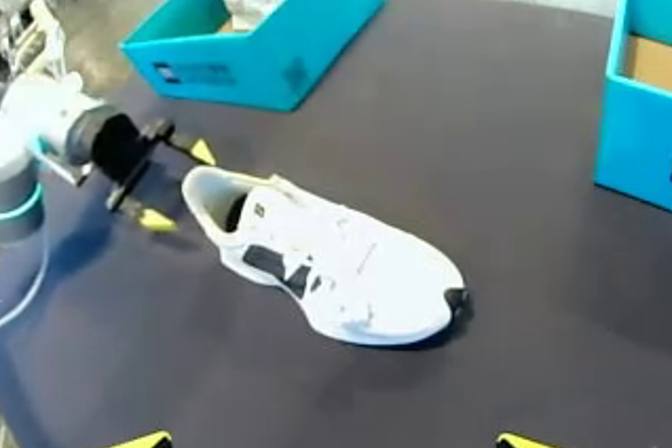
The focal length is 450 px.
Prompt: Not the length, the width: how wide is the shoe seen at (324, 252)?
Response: 10.2cm

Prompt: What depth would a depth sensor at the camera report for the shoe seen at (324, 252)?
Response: 37.7cm

